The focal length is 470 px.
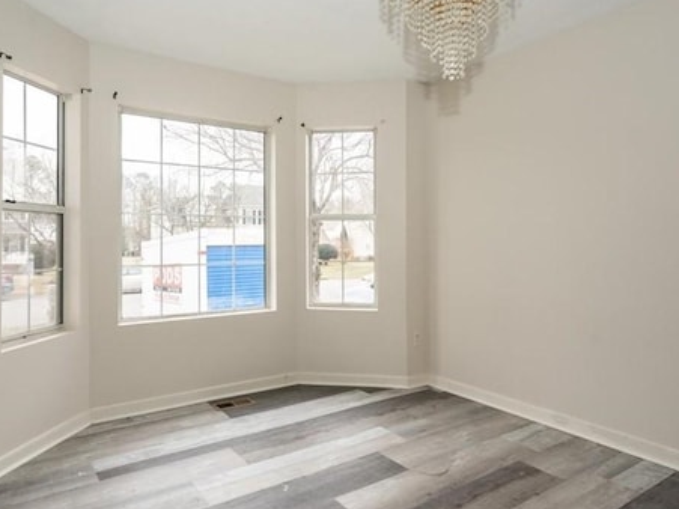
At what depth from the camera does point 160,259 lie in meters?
3.51

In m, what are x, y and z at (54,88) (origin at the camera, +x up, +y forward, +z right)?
(1.06, 2.86, -1.82)

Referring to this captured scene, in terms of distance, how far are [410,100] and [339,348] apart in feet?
7.25

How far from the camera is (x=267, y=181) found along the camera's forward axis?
399 centimetres

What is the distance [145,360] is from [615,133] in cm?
347

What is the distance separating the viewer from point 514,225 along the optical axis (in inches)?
137

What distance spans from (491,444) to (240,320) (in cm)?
204

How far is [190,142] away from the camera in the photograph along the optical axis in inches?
142

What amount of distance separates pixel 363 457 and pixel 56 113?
9.56 ft

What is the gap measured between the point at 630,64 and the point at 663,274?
1244 mm

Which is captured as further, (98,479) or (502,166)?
(502,166)

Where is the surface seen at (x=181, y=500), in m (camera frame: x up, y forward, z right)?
(-1.18, 2.27, -0.76)

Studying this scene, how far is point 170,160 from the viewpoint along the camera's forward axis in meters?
3.53

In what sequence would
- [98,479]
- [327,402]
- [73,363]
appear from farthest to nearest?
[327,402]
[73,363]
[98,479]

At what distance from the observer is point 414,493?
2384mm

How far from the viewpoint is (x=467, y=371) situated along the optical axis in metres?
3.86

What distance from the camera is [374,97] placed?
13.0 feet

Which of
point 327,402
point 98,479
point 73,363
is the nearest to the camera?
point 98,479

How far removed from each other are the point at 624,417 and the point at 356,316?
1.97 metres

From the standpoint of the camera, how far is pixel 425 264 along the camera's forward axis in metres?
4.09

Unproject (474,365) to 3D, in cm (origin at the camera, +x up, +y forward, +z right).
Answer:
(-87, 380, 106)

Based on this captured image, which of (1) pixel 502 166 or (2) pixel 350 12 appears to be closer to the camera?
(2) pixel 350 12
